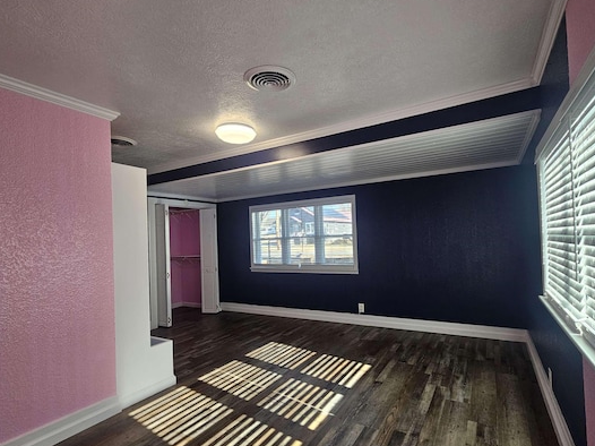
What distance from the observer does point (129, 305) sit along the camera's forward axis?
9.21ft

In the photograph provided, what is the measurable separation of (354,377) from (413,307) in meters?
1.94

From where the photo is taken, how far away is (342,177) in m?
4.70

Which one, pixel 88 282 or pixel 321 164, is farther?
pixel 321 164

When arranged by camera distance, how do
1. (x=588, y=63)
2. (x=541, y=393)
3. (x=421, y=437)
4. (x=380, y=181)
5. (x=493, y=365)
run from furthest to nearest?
(x=380, y=181) → (x=493, y=365) → (x=541, y=393) → (x=421, y=437) → (x=588, y=63)

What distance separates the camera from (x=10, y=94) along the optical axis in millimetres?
2231

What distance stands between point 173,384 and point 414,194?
12.5ft

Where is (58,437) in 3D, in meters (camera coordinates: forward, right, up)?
(2.21, -1.62, -1.46)

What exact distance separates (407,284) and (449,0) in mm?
3754

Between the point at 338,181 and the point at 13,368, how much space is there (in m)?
4.15

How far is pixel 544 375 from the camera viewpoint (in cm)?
247

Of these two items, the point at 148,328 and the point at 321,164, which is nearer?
the point at 148,328

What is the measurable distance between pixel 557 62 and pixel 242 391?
3.23 metres

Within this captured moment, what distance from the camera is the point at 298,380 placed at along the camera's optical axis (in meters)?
3.00

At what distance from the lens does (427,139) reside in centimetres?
293

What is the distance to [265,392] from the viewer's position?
2.79m

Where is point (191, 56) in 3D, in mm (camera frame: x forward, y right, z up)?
(1978, -618, 981)

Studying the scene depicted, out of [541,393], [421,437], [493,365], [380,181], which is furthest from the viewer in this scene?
[380,181]

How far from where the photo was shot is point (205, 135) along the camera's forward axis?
3331mm

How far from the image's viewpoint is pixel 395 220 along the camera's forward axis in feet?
15.6

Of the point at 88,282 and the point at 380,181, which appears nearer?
the point at 88,282

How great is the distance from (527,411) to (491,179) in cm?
281

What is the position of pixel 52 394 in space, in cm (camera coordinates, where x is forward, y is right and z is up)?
(224, -167, -117)
